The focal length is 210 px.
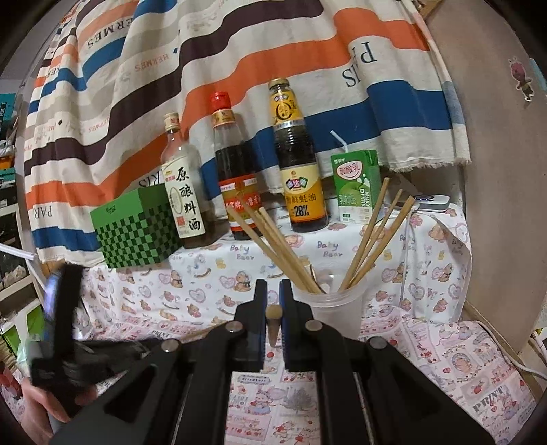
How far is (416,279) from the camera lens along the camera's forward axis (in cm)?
27.2

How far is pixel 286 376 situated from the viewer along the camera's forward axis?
21.9 cm

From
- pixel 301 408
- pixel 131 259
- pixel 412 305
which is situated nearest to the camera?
pixel 301 408

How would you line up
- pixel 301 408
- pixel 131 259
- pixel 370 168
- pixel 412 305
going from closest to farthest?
1. pixel 301 408
2. pixel 370 168
3. pixel 412 305
4. pixel 131 259

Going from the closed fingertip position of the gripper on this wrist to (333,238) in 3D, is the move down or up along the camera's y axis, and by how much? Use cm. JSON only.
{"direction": "up", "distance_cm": 2.6}

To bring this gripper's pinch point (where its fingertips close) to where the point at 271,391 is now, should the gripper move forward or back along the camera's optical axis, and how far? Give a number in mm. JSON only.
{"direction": "forward", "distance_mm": 67}

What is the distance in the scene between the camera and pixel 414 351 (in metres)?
0.181

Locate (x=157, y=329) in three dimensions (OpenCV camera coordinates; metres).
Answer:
(-0.238, 0.204, 0.352)

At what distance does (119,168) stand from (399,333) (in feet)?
1.960

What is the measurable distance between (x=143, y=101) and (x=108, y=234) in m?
0.283

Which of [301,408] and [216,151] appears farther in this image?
[216,151]

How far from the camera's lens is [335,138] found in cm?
31.0

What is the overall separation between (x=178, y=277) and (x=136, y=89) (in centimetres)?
40.1

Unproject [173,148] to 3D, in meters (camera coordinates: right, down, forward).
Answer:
(-0.172, -0.144, 0.317)

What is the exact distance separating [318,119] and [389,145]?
0.134m

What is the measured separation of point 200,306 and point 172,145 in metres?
0.298

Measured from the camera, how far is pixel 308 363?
2.58 inches

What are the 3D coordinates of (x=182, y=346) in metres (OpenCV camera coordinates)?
(-0.035, 0.045, 0.067)

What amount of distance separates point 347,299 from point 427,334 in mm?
144

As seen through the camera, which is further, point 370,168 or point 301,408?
point 370,168

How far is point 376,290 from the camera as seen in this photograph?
0.301m

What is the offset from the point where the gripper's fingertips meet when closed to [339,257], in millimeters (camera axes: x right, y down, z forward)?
(97, 2, 162)

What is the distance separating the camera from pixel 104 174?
0.356m

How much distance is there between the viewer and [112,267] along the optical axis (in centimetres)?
34.5

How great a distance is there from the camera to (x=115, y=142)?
1.054 ft

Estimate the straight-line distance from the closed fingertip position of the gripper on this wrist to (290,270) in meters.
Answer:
0.120
